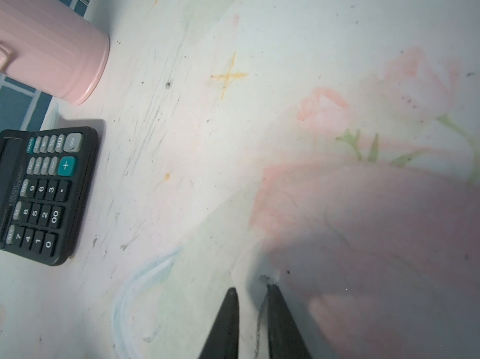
tool tip to the black calculator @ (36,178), distance please
Give it in millimetres. Tell me briefly.
=> 252 mm in a straight line.
